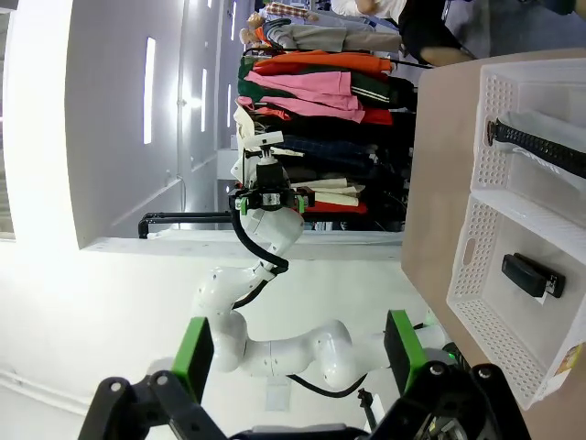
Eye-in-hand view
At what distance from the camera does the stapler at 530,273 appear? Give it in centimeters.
37.1 centimeters.
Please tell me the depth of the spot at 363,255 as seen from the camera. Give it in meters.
2.002 meters.
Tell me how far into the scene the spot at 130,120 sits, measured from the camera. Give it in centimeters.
258.9 centimeters.
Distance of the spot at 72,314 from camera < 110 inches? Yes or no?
Yes.
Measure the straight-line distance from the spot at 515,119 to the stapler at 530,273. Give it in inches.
8.5 inches.
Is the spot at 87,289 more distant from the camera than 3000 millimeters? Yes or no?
No.
